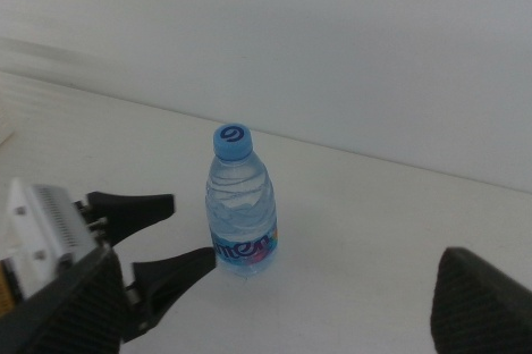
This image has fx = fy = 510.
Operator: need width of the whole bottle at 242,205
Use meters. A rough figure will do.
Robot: ~0.06 meters
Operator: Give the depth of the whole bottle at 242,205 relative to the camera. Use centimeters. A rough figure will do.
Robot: ~44 centimeters
